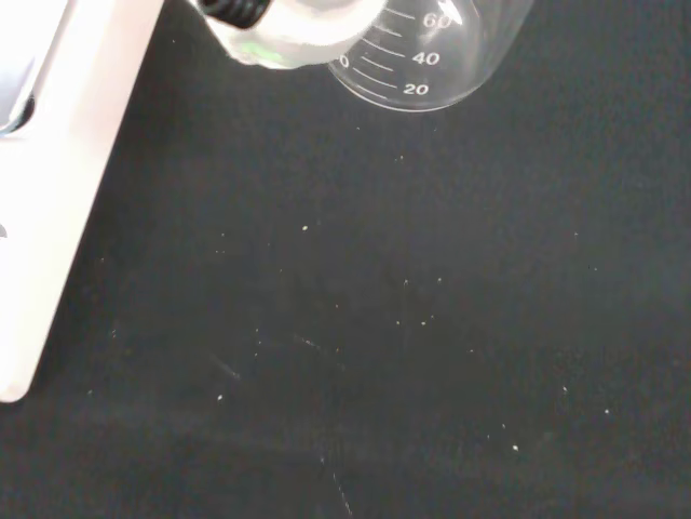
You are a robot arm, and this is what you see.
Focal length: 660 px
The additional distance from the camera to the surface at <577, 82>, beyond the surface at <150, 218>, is 4.9cm.
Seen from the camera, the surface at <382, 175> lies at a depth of 33.1cm.
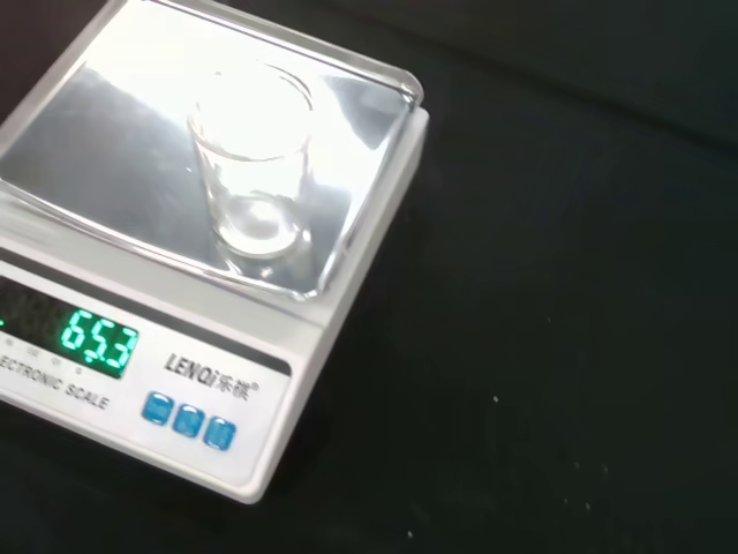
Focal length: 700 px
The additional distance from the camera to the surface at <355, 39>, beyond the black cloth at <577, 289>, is 8.0cm.
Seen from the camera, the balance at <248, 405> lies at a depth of 33.7cm.
